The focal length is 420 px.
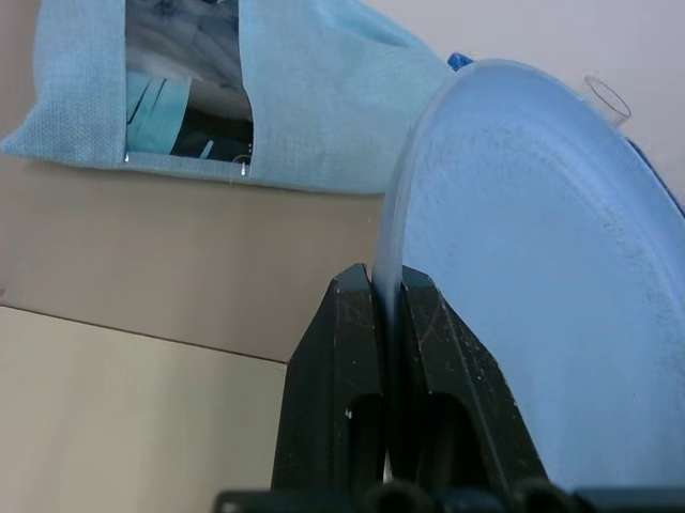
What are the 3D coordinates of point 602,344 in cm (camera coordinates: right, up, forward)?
(10.8, -3.6, 17.3)

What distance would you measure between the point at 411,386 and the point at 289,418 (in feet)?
0.064

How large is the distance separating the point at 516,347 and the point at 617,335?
0.074 meters

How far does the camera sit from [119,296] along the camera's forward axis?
0.765 feet

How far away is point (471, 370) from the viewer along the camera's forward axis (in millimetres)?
66

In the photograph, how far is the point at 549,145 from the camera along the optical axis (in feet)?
0.590

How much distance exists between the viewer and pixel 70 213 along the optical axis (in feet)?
0.814

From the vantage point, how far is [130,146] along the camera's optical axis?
0.253 metres

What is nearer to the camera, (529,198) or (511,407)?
(511,407)

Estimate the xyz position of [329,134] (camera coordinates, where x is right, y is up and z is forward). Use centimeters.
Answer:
(-1.0, 9.7, 33.0)

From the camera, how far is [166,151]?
260 millimetres

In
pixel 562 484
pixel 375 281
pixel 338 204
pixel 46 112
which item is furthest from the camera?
pixel 338 204

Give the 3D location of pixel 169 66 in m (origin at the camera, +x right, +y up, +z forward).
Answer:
(-0.119, 0.133, 0.289)

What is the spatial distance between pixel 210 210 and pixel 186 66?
10.5cm

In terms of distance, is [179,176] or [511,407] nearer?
[511,407]

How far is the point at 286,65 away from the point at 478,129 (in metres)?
0.231

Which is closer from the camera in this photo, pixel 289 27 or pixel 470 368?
pixel 470 368

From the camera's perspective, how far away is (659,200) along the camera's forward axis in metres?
0.195

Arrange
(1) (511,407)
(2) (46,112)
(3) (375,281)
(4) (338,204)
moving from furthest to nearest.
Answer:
(4) (338,204)
(2) (46,112)
(3) (375,281)
(1) (511,407)

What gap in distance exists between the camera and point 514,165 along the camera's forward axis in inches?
6.58

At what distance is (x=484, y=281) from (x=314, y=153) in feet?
0.682

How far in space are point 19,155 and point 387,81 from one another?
284mm

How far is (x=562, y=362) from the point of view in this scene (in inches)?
6.05
